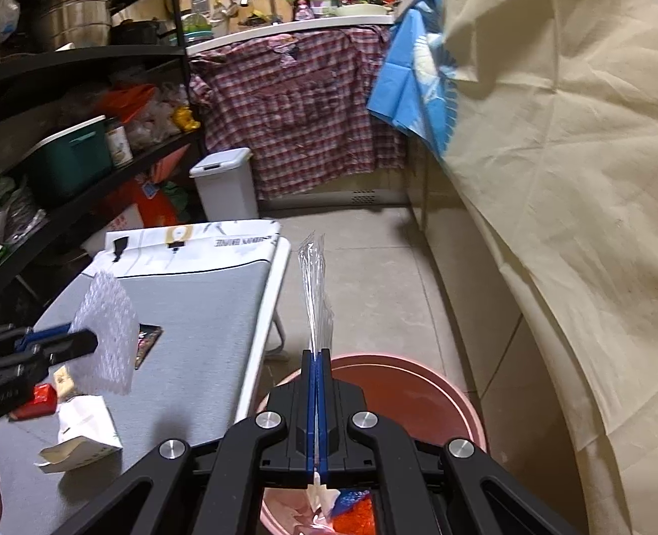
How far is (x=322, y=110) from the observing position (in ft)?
3.487

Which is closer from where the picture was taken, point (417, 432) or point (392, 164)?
point (417, 432)

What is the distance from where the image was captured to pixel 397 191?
4.194 feet

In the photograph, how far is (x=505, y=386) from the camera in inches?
14.41

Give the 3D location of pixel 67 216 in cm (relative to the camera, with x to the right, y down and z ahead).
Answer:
(-55.8, -12.0, 48.1)

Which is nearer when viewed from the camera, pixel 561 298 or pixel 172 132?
pixel 561 298

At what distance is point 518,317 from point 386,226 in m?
0.882

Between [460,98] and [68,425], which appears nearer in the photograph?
[68,425]

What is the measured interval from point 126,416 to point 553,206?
456 millimetres

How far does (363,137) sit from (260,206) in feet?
1.786

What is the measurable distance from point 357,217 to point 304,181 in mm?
263

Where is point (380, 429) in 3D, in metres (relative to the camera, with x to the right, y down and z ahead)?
(0.014, 0.043, 0.074)

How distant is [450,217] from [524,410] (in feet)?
1.488

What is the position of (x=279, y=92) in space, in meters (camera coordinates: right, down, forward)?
(-0.180, -0.665, 1.025)

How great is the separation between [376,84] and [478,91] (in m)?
0.548

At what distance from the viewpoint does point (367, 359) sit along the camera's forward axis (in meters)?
0.362

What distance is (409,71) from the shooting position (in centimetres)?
65.6

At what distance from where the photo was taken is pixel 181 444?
0.062 m

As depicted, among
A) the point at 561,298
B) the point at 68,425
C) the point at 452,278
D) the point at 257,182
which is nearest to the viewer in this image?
the point at 561,298

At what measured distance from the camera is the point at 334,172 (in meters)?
1.200

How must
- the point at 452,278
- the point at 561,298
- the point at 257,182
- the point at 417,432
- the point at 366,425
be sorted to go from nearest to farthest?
the point at 366,425, the point at 561,298, the point at 417,432, the point at 452,278, the point at 257,182

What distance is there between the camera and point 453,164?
38.7 cm

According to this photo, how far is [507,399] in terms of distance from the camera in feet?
1.160
